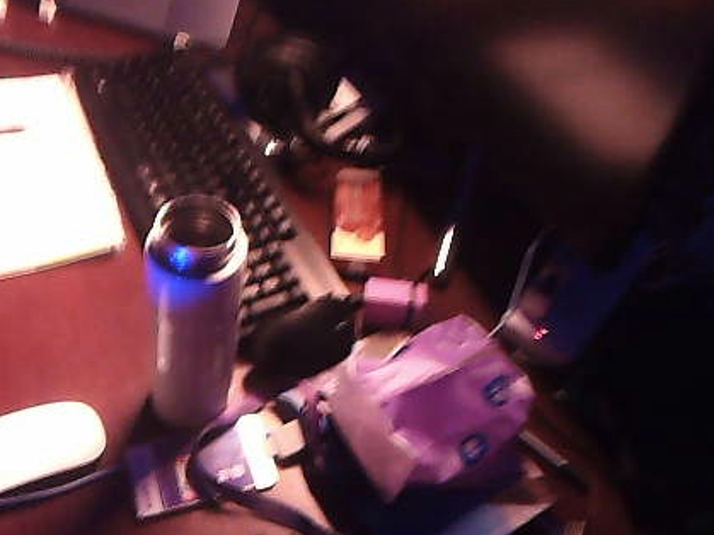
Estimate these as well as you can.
Operator: Not the pixel distance, the real one: how far is the point at <484, 132> from the point at <571, 370>? Answer in centimeters. Roughly is fine. Digits only.
Robot: 24
Operator: Does the camera see the point at <86, 133> at a greater distance than the point at <595, 227>? Yes or no?
Robot: yes
Operator: Tell me by how much the point at <658, 392> is farther from the camera than the point at <421, 418>. Answer in centimeters. Roughly is fine. Digits only.
Robot: 15
Operator: what is distance of the point at <331, 195> to the camera
Answer in centimeters. Roughly is fine. Digits only.
Robot: 85
Operator: What's the distance from my viewpoint to the point at <571, 370>? Answer in centimeters. Roughly is fine. Digits only.
Robot: 72
Operator: The point at <484, 132> — depth? Answer in centimeters. Roughly is fine. Digits only.
Robot: 75
